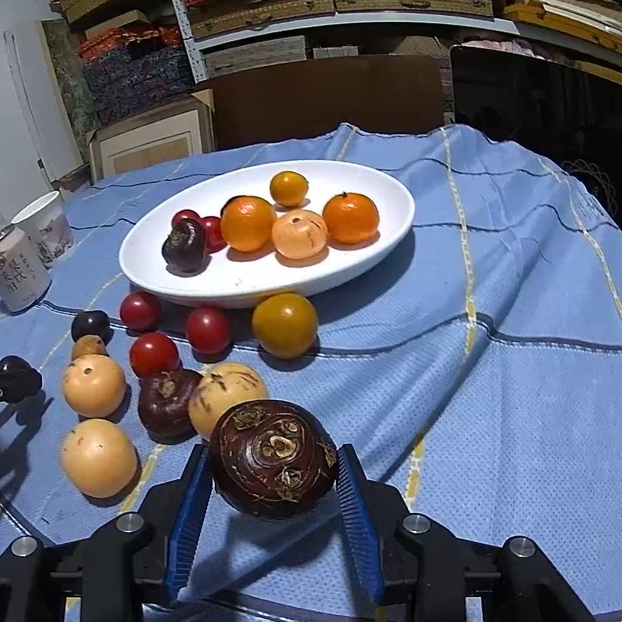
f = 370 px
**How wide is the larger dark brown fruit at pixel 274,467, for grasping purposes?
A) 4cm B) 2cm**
A

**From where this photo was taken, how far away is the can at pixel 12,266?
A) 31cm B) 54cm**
A

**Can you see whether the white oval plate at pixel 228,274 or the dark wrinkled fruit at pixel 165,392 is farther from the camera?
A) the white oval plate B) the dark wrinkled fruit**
A

